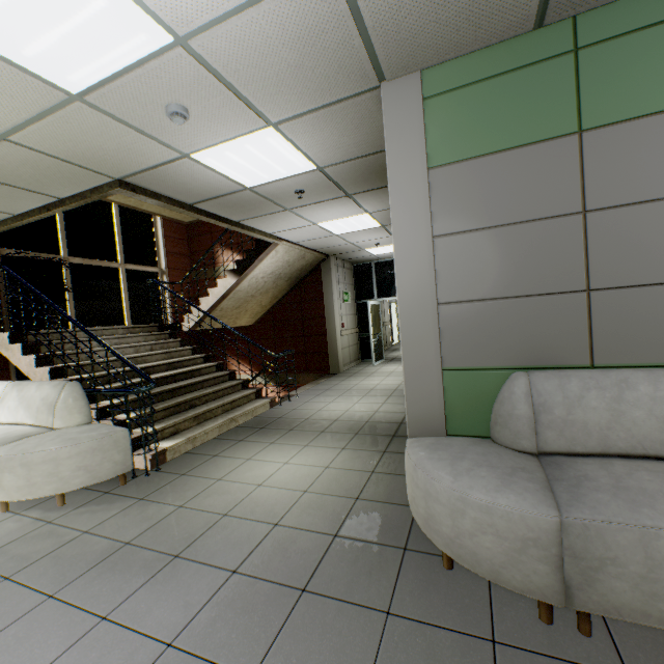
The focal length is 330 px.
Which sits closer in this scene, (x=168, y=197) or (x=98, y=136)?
(x=98, y=136)

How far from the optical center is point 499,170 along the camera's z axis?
7.47 feet

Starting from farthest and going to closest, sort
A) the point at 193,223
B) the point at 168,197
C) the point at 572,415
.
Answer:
the point at 193,223
the point at 168,197
the point at 572,415

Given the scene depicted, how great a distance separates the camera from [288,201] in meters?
4.80

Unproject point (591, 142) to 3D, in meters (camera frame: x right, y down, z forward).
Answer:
(1.62, -1.18, 2.07)

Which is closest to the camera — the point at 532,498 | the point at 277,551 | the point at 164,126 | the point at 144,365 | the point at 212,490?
the point at 532,498

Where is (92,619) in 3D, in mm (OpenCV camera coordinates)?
(-1339, 1612, 1858)

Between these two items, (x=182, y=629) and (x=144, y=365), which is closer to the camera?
(x=182, y=629)

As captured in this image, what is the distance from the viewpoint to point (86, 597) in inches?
79.7

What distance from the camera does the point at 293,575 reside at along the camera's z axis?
2059mm

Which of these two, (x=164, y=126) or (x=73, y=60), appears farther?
(x=164, y=126)

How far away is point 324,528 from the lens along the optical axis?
2.49m

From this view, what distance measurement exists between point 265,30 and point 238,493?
3.53 m

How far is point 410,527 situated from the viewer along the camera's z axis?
2.42m

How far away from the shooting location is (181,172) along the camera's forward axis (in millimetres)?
3639

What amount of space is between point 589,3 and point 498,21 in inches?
20.2

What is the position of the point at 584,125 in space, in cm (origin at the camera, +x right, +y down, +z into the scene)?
(158, -130, 208)

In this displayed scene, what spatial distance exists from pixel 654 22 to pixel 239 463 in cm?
480

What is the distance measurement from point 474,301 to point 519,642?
1875 millimetres

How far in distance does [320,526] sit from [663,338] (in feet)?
8.51

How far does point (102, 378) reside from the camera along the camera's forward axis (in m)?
4.80

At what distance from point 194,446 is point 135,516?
5.11 feet

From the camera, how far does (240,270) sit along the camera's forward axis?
713 centimetres
